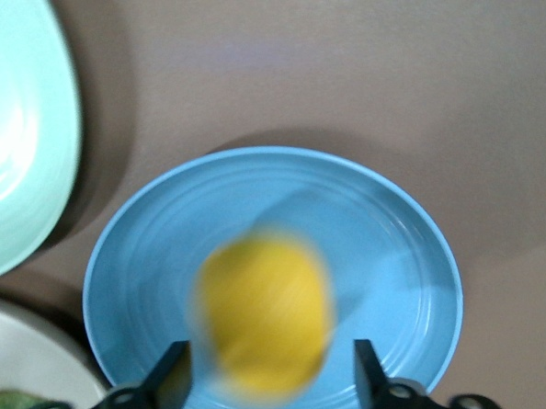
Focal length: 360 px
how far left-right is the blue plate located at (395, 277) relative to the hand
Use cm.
right: 6.6

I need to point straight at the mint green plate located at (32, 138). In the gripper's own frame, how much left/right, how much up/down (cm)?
left: 11.9, up: 9.9

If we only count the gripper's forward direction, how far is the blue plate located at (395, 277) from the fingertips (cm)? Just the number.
3.5

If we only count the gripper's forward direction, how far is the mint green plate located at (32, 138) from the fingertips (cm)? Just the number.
2.2

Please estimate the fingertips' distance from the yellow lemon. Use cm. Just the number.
3.9

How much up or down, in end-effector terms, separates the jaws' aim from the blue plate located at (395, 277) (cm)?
up: 2.5

